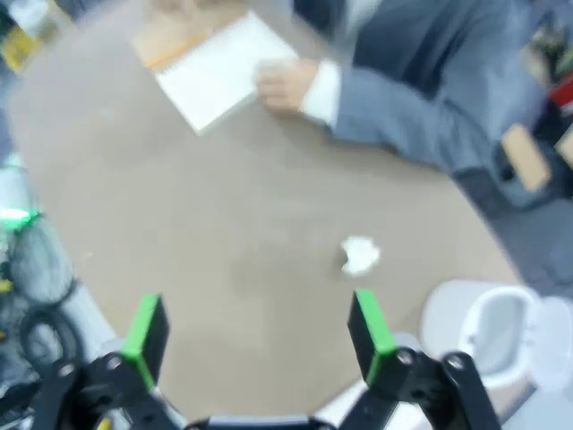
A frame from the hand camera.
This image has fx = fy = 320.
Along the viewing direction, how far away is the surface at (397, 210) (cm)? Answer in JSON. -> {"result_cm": 47.6}
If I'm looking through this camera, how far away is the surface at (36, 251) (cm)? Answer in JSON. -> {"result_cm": 62.2}
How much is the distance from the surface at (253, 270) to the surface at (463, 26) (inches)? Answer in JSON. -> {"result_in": 18.4}
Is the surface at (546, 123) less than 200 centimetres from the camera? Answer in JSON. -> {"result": true}
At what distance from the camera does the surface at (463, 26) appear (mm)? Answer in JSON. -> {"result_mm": 345}
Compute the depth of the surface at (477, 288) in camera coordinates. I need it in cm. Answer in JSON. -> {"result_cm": 36.8}
